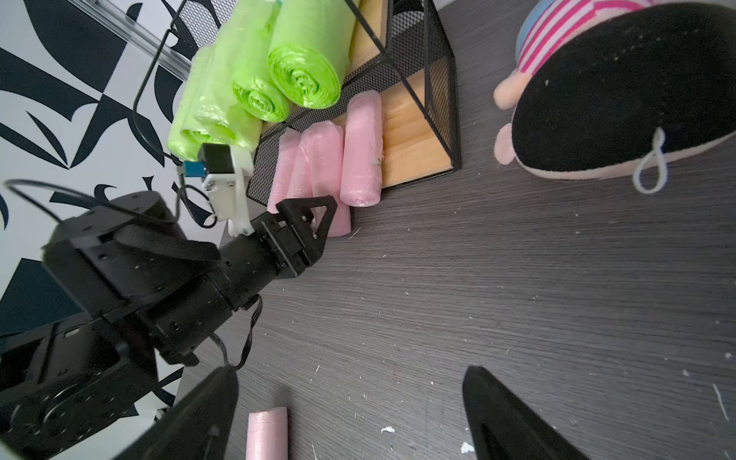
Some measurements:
**Which of the green roll at (312,32) or the pink roll at (361,173) has the larger y coordinate if y increases upward in the image? Answer in JSON.**
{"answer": "the green roll"}

**If something moved straight from the lens to each object at the same pace, which trip, to the pink roll at (361,173) or the green roll at (312,32), would be quicker? Answer in JSON.**
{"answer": "the green roll"}

**Would an on-camera flash light the pink roll at (361,173) more strongly than the green roll at (312,32)? Answer in JSON.**
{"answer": "no"}

